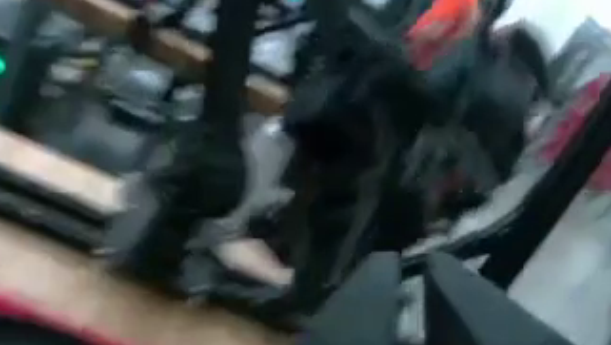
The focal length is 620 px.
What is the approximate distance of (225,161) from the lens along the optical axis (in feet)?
2.16

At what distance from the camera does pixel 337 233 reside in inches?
17.50

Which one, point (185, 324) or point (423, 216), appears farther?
point (185, 324)

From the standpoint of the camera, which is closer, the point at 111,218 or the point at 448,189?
the point at 448,189

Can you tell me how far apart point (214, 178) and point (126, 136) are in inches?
88.41

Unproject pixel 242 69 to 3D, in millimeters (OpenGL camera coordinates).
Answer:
(-64, 108, -657)

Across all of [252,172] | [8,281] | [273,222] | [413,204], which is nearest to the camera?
[413,204]

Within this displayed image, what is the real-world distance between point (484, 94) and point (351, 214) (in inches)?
5.18

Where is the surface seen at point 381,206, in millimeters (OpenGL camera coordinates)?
(54, -24, -431)

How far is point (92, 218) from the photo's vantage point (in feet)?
2.39

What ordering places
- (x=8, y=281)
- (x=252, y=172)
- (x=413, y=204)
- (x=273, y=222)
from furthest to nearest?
(x=252, y=172)
(x=8, y=281)
(x=273, y=222)
(x=413, y=204)

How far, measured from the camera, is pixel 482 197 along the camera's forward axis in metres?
0.44

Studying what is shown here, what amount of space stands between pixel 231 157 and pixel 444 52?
0.906 feet

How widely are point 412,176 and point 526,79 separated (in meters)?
0.13

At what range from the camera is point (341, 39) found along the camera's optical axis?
51.6 cm

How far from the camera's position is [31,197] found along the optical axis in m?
0.71

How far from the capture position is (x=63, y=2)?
5.276ft

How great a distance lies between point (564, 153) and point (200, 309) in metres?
0.45

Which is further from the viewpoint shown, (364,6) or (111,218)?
(111,218)

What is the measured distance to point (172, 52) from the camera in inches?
64.87

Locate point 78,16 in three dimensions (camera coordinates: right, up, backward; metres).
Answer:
(-0.571, 0.397, -1.618)

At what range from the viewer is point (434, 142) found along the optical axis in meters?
0.44

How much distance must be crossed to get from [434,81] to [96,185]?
518mm
